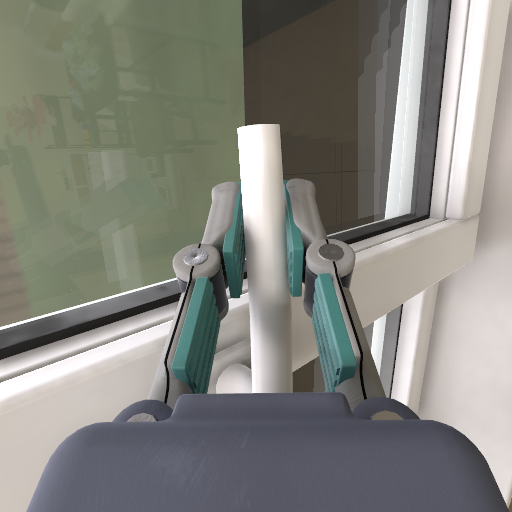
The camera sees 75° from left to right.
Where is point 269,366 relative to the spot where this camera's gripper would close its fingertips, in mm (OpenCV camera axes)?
(2, 56, -4)

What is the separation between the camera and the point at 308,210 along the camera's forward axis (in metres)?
0.120

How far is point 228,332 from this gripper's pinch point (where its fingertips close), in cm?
7.1

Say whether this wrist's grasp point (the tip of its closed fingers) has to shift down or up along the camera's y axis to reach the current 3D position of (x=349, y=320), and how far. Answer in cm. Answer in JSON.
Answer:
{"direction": "down", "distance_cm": 2.9}

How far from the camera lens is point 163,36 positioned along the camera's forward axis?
176.0 centimetres

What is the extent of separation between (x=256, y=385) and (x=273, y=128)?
10.0cm

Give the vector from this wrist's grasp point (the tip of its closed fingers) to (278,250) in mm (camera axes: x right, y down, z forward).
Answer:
(5, 11, -15)

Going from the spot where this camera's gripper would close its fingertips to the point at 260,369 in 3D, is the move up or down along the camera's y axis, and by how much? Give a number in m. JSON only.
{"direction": "down", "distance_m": 0.058}

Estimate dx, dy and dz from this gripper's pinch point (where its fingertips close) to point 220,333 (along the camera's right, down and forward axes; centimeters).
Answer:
(-2.2, 5.3, 3.9)

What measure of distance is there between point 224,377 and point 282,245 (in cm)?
7.9

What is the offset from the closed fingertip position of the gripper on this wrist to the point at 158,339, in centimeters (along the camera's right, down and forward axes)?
(-4.9, 5.2, 2.0)

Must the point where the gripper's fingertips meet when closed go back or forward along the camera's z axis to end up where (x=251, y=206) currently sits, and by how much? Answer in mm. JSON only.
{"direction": "back", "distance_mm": 19}

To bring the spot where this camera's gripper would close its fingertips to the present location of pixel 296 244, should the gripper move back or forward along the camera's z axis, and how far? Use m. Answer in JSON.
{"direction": "back", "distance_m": 0.029}

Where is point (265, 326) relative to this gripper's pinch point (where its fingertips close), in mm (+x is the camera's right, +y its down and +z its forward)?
(0, 39, -9)

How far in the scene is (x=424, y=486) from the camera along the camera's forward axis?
46mm

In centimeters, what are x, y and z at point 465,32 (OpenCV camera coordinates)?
(21.4, -22.9, 34.1)

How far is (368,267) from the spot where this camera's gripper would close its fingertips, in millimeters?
153

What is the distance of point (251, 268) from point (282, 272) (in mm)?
12

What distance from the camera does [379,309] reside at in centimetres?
28.7

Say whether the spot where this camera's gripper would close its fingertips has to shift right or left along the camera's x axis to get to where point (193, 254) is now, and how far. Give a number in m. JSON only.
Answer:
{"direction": "left", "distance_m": 0.023}
